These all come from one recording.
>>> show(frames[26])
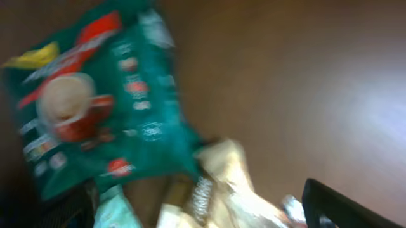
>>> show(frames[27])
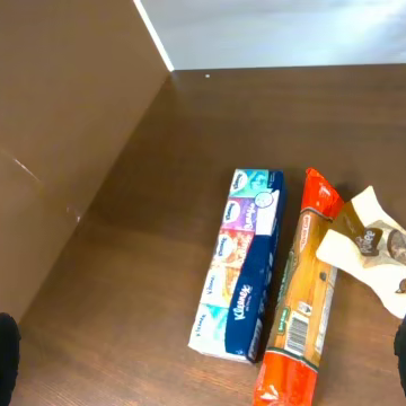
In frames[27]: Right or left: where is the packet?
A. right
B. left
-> A.
